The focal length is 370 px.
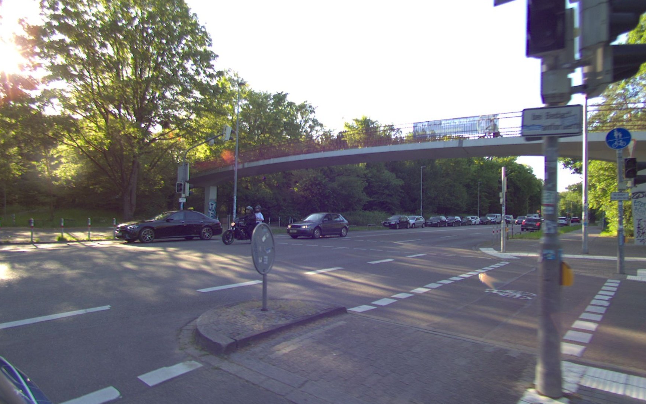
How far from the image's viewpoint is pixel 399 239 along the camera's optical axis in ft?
65.6

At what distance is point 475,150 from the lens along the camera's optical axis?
22.0 m

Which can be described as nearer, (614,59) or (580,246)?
(614,59)

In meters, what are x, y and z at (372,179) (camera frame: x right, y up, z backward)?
(7.08, 3.14, -52.93)

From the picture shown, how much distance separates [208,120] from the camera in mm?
38412

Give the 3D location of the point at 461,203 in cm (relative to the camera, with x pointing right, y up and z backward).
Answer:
(2517, -32, -6722)

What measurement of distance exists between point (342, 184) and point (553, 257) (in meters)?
26.5

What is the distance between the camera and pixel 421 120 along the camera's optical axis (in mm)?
22761

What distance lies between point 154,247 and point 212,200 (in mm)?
27350

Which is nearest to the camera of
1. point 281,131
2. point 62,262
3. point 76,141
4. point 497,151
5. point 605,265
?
point 62,262

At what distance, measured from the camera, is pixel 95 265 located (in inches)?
342

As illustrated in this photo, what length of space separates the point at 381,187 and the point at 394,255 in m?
39.5

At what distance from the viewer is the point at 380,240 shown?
1835 centimetres

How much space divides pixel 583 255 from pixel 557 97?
43.7ft

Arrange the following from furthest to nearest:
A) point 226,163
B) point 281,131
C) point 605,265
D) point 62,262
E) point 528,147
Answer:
point 281,131, point 226,163, point 528,147, point 605,265, point 62,262

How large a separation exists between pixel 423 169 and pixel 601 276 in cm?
5472

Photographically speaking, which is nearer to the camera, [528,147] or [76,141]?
[528,147]

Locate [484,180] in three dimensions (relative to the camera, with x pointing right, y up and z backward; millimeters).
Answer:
(34366, 4499, -78928)

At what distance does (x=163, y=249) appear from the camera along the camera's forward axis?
1239 centimetres

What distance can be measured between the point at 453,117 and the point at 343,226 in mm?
8905

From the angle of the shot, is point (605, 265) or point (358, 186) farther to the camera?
point (358, 186)

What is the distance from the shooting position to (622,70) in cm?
268

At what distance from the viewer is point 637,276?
966 centimetres
